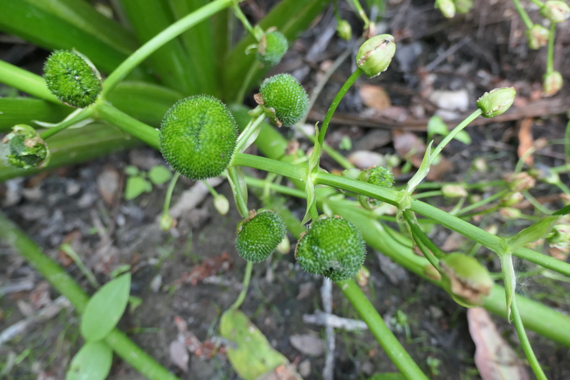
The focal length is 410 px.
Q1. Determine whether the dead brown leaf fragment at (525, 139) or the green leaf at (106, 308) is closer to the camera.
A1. The green leaf is nearer.

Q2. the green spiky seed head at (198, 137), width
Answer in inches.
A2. Close to 0.8in.

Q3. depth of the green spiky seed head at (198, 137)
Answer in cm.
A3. Depth: 9.6cm.

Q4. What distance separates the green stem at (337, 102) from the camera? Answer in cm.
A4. Looks like 10.3cm.

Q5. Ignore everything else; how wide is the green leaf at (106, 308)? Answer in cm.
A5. Around 1.5cm across.

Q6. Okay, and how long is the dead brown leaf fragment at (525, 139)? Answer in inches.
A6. I'd say 1.0in.

